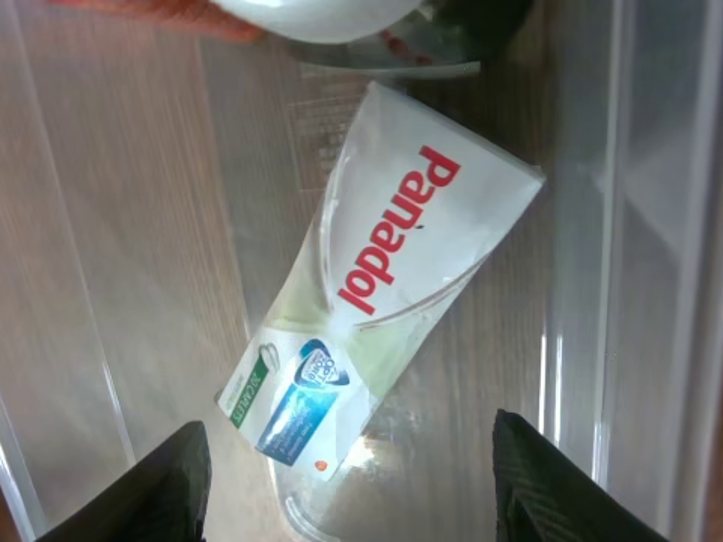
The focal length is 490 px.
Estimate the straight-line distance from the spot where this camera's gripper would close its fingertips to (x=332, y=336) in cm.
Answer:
5.3

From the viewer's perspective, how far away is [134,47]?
0.17 m

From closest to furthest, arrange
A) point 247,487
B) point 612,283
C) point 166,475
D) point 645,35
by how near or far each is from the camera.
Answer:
point 166,475
point 645,35
point 612,283
point 247,487

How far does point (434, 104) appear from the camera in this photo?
6.00 inches

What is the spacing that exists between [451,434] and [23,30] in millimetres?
227

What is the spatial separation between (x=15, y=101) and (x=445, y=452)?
22.3 cm

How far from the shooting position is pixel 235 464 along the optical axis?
221 millimetres

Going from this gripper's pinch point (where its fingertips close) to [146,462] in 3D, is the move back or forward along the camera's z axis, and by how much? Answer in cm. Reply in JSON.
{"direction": "back", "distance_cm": 2.1}

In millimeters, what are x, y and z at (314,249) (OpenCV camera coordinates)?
(-14, -6, 141)

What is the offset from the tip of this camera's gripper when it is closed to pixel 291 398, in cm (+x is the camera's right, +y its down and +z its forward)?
(-1.6, 0.5, 5.7)

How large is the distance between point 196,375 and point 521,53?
17.4 centimetres

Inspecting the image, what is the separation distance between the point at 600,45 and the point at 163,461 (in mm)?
148

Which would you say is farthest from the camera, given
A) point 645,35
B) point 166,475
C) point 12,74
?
point 12,74

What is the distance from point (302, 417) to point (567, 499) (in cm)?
10.0

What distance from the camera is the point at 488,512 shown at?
19.5 cm

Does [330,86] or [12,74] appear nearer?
[330,86]

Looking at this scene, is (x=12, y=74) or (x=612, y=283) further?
(x=12, y=74)

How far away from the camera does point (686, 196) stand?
14.5 centimetres

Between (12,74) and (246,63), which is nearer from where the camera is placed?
(246,63)

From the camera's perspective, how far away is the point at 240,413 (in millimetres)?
162

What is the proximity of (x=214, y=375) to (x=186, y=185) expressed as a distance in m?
0.08

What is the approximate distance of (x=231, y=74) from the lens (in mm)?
165

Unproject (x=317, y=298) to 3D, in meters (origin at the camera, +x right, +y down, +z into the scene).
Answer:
(-0.013, 0.008, 0.145)

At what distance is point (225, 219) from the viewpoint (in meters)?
0.18

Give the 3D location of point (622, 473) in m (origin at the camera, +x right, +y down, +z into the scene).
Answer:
(0.091, 0.071, 0.177)

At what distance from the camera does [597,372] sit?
167mm

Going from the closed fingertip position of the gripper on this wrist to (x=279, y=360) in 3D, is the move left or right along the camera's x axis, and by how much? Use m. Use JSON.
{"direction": "left", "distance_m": 0.020}
